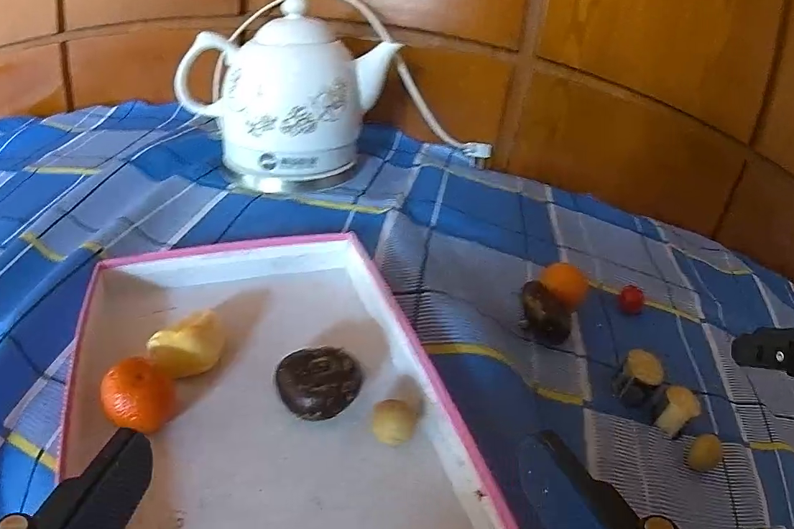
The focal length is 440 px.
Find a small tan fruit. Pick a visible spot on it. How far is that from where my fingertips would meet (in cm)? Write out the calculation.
Where the fingertips would meet: at (333, 416), depth ≈ 13.1 cm
Small tan fruit: at (392, 417), depth ≈ 21.5 cm
Forward = object depth − fingertip depth = 21.5 − 13.1 = 8.4 cm
Right of the fingertips ≈ 2.9 cm
Down from the fingertips ≈ 2.4 cm
Straight-line distance = √(forward² + right² + down²) = √(8.4² + 2.9² + 2.4²) = 9.2 cm
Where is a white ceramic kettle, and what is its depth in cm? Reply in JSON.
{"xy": [296, 97], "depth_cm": 37.7}
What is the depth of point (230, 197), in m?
0.417
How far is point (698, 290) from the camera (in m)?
0.375
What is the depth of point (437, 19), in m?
0.464
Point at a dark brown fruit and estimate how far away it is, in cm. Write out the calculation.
Pixel: (316, 382)
Edge pixels: (276, 390), (362, 377)
Apparent span = √((362 − 276)² + (390 − 377)²) = 87 px
Actual span ≈ 4.5 cm
Distance from the camera = focal length × actual span / apparent span = 440 × 4.5 / 87 = 22.8 cm
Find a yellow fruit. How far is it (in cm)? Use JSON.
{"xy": [185, 350], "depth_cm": 22.8}
